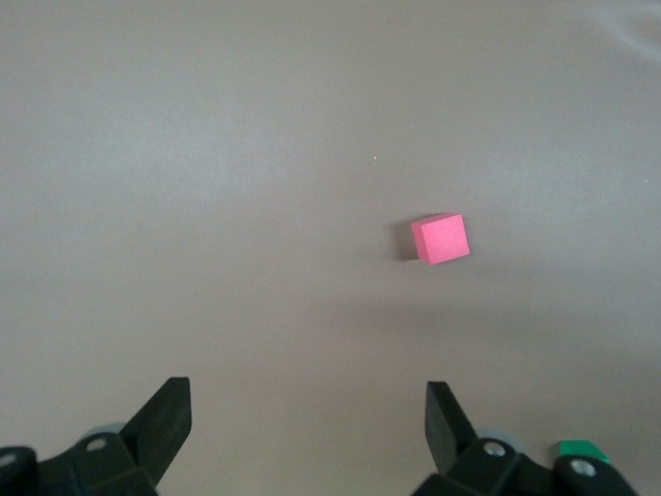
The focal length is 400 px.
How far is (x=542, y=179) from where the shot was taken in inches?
24.52

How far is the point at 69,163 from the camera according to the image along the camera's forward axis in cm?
59.1

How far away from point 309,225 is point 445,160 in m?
0.232

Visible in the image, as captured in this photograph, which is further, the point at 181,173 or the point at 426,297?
the point at 426,297

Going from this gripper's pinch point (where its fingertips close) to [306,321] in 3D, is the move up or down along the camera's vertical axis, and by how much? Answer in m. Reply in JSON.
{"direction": "down", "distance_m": 0.048}

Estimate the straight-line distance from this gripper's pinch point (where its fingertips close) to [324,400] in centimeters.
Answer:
52.4

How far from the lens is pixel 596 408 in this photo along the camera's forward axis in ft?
2.229

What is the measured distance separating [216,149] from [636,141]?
25.61 inches

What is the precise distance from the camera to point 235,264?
2.036 feet

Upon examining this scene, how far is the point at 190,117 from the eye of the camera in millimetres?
588

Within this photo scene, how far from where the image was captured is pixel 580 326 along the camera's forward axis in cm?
65.8

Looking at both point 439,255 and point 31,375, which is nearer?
point 439,255

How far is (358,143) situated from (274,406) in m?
0.442

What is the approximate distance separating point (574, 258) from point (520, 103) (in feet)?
0.859

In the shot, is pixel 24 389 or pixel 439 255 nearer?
pixel 439 255

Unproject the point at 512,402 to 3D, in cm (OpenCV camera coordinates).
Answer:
(30.2, 25.3, 67.1)

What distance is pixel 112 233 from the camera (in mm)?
607

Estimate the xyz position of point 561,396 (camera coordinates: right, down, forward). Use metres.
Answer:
(0.386, 0.244, 0.673)

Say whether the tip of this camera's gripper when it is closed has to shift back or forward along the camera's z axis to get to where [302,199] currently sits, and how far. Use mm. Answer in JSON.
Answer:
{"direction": "forward", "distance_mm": 447}

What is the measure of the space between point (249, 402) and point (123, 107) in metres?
0.493

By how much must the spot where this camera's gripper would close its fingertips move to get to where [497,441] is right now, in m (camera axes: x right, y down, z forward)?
(0.056, -0.009, -0.053)

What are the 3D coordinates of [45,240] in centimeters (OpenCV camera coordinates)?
(-43.8, -1.9, 60.4)

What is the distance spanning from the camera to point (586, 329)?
65.9 centimetres

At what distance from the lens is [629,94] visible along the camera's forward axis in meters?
0.611
